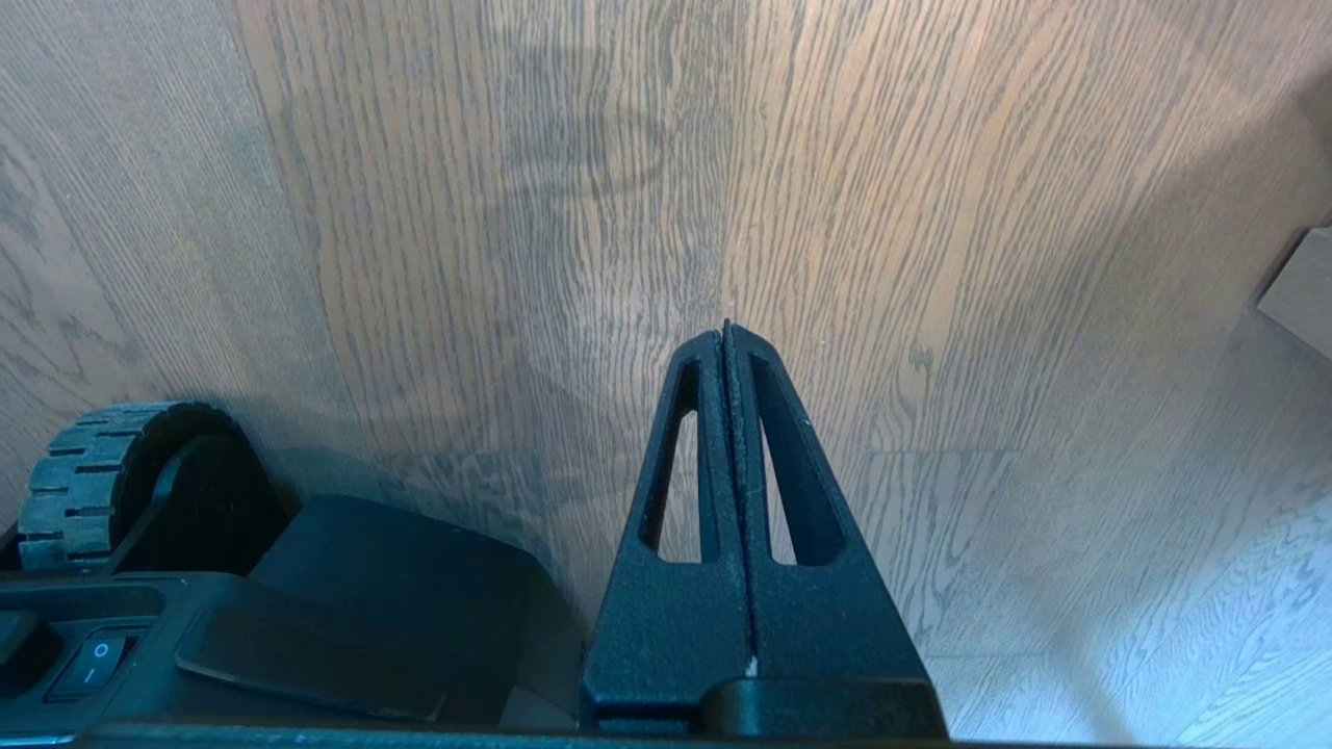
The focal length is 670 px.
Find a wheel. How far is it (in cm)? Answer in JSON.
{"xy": [95, 474], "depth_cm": 37.3}
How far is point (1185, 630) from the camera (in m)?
0.692
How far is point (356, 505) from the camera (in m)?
0.510
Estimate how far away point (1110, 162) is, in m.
0.386
